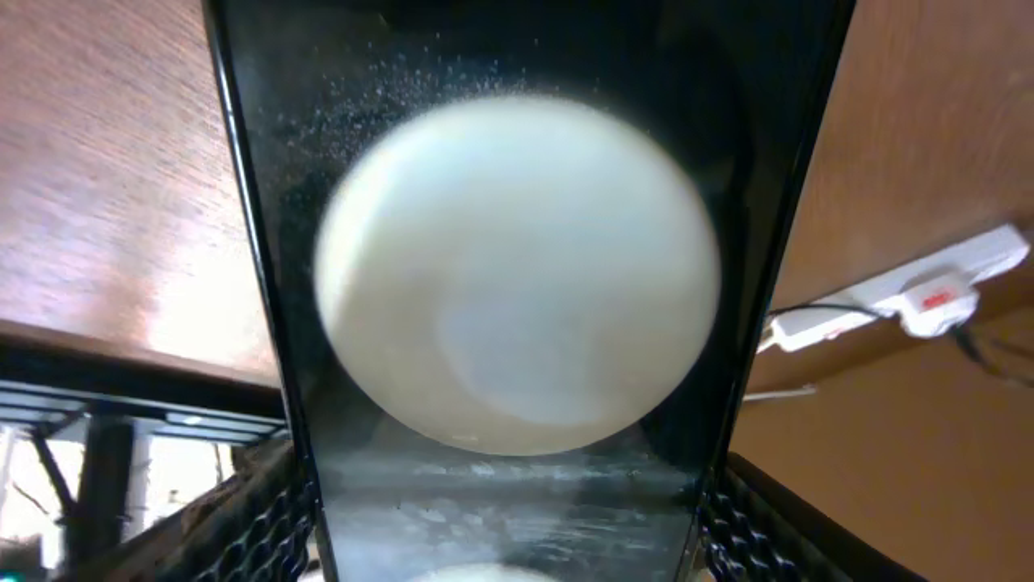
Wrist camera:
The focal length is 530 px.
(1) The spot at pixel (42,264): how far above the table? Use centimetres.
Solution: 0.0 centimeters
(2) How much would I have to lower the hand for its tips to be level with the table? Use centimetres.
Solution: 14.9 centimeters
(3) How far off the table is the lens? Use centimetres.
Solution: 16.7 centimeters
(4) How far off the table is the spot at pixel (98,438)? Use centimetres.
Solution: 3.0 centimeters
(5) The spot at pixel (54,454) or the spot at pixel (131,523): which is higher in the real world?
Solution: the spot at pixel (131,523)
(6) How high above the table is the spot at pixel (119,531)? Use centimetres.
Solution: 8.3 centimeters
